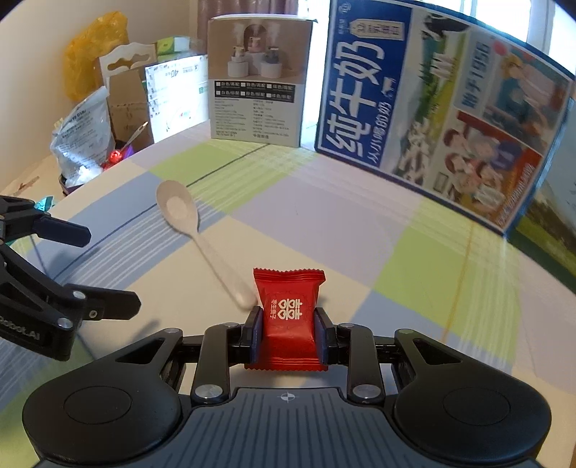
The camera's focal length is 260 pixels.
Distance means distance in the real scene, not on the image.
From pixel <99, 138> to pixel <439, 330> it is 1.042 m.
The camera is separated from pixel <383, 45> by 0.204 m.
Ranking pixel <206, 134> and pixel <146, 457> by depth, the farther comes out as pixel <206, 134>.
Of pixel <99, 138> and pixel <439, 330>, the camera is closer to pixel <439, 330>.
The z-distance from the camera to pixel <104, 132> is 0.726 m.
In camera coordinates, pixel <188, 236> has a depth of 0.220 m.
